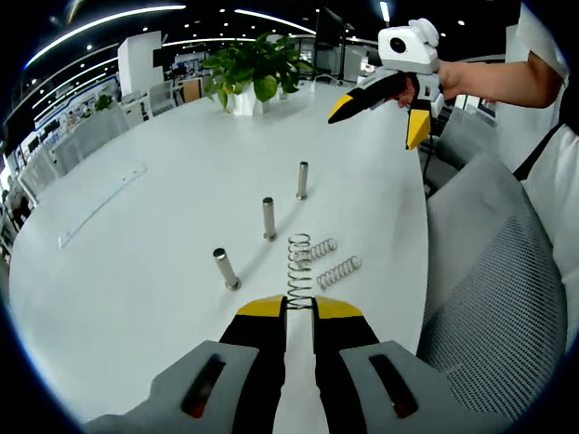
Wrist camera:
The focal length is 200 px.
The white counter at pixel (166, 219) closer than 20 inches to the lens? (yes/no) Yes
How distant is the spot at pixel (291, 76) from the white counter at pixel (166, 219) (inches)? About 24.1 inches apart.
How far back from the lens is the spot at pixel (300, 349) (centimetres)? I'd estimate 15.2 centimetres.
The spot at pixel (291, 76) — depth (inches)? The depth is 22.2 inches.
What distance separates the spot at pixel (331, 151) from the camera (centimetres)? Maybe 42.3 centimetres.
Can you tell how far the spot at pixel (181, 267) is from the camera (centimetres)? About 20.6 centimetres.
